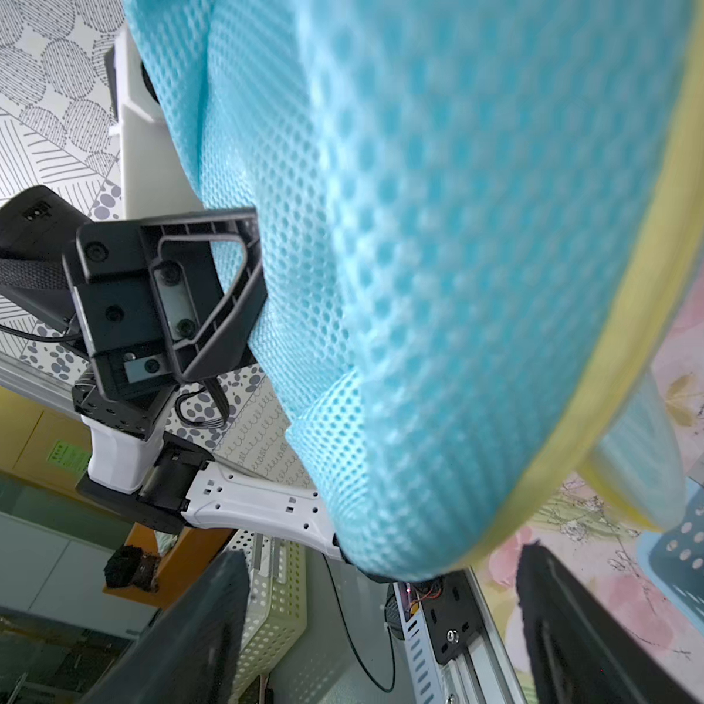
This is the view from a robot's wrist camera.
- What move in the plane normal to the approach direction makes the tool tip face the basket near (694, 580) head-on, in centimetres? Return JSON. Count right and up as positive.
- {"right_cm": 22.0, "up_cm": -17.3}
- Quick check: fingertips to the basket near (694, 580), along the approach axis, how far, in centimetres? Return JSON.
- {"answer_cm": 11.7}
